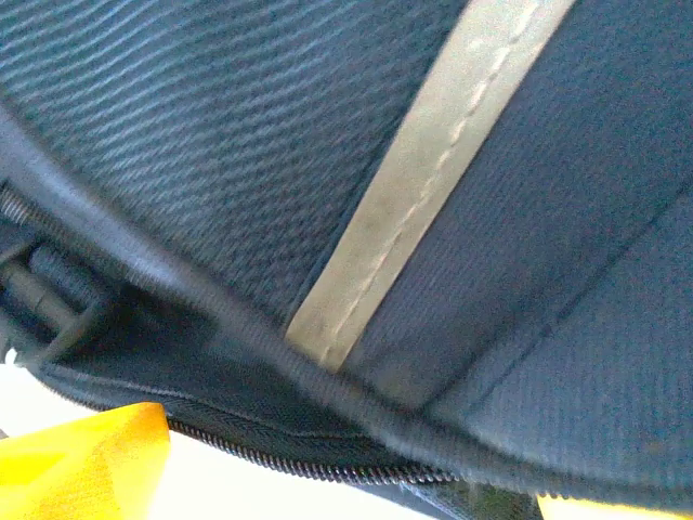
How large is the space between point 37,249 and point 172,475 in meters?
0.154

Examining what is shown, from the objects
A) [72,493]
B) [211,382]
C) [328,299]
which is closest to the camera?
[72,493]

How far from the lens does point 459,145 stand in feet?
0.238

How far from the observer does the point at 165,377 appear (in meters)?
0.109

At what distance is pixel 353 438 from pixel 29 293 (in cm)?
10.3

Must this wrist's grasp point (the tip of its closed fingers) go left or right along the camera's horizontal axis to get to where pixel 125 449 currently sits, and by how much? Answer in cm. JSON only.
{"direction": "left", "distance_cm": 4.1}

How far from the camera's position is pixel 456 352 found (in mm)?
81

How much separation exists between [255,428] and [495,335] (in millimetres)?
55

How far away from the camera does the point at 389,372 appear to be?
0.084 meters

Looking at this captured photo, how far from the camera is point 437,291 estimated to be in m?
0.079

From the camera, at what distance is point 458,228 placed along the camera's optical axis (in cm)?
7.6

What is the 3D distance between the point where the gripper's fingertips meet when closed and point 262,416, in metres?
0.020

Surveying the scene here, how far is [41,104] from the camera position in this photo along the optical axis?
9.4 cm

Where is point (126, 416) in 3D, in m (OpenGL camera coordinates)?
(-0.043, -0.030, -0.082)

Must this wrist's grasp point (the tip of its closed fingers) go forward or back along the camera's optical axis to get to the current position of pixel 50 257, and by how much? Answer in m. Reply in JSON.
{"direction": "forward", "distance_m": 0.029}

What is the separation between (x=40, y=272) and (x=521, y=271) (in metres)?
0.128

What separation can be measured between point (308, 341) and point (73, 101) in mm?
74

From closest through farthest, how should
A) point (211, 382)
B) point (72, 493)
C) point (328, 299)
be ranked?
point (72, 493) < point (328, 299) < point (211, 382)

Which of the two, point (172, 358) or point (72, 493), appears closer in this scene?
point (72, 493)

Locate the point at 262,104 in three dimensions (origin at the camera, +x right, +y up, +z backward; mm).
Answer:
(-16, 30, -80)

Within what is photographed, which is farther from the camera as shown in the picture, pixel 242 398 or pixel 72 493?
pixel 242 398

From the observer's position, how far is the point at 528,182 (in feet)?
0.239

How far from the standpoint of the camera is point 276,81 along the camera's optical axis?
79 millimetres

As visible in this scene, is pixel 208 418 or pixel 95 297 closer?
pixel 208 418

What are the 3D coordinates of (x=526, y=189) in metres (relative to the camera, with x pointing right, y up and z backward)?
(0.031, 0.013, -0.073)

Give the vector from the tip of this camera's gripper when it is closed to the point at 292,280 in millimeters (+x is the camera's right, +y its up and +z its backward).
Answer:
(-11, 33, 8)

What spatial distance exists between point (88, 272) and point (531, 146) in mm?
119
